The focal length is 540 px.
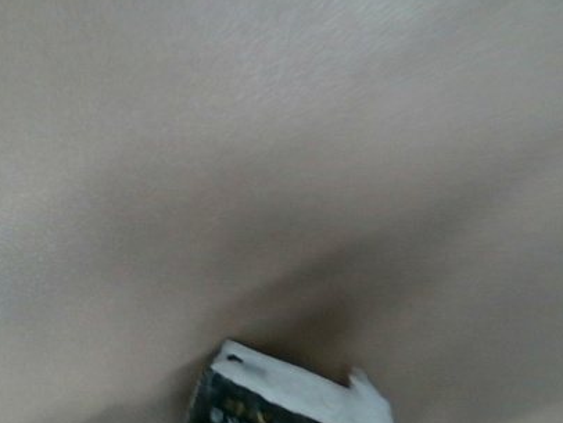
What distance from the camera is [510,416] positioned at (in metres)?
0.151

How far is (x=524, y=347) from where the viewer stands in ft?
0.483

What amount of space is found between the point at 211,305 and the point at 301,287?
26 millimetres

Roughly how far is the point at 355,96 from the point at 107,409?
11.5 cm

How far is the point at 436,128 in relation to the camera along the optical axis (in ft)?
0.451

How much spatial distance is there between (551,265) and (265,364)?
8.3 centimetres

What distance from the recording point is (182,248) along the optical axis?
0.147m

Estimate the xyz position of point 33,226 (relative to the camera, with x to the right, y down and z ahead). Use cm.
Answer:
(-6.8, 0.4, 14.8)

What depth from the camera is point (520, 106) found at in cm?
13.6

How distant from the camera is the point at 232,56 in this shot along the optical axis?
0.449 feet

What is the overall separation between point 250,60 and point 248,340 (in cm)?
7.6

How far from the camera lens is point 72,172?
14.4 cm

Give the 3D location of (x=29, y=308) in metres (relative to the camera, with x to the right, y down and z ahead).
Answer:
(-0.072, 0.028, 0.152)

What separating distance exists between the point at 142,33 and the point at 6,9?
0.035 m

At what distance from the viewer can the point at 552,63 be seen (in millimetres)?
133

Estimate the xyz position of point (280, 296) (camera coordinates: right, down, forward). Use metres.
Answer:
(0.000, 0.024, 0.149)

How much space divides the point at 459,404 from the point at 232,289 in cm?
7.4

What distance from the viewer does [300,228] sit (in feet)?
0.473
